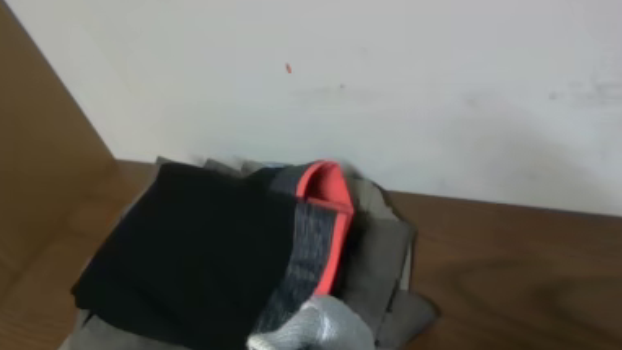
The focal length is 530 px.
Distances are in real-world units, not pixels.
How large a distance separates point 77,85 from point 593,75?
60.5 centimetres

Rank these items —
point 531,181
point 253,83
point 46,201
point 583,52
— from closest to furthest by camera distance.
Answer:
point 583,52 < point 531,181 < point 253,83 < point 46,201

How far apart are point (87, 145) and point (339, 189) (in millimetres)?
420

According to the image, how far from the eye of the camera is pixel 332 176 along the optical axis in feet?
1.753

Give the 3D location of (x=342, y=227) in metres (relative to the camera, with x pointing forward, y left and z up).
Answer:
(0.453, -0.027, -0.045)

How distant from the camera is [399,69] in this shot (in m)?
0.487

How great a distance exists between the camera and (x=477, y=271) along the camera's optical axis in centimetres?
51.4

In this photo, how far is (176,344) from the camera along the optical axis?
454 millimetres

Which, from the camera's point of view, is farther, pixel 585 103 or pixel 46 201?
pixel 46 201

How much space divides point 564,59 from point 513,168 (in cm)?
13.1

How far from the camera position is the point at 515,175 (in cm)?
52.8

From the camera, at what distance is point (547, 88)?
1.464 feet

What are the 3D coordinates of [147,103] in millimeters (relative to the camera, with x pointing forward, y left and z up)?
(668, 209, 91)

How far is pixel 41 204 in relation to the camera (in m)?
0.693

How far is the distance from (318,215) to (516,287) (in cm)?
19.8

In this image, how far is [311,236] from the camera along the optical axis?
1.508 ft

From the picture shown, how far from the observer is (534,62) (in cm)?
43.3

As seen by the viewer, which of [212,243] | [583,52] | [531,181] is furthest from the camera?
[531,181]

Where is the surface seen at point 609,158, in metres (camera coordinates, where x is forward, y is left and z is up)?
(0.473, -0.263, 0.014)

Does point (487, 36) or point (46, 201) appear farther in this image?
point (46, 201)

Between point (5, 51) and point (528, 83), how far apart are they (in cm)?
58.6

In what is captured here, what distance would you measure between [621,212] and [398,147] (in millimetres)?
221

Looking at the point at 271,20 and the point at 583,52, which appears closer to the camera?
the point at 583,52
